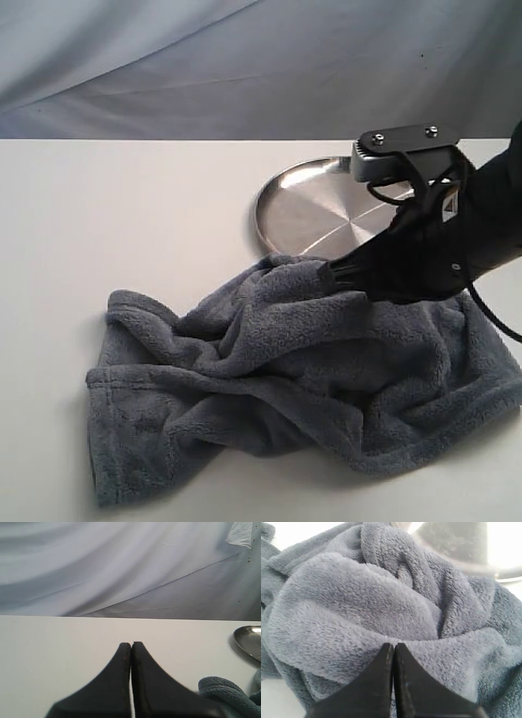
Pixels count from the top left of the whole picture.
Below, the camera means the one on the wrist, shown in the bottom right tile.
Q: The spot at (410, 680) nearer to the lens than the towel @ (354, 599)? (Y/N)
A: Y
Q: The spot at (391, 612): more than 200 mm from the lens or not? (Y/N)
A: N
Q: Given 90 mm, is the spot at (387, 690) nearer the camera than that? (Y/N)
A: Y
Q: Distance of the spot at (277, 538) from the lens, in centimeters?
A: Approximately 27.7 cm.
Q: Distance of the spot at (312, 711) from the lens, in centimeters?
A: That's 5.2 cm.
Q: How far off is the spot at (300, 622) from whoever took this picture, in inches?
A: It's 6.2 in away.
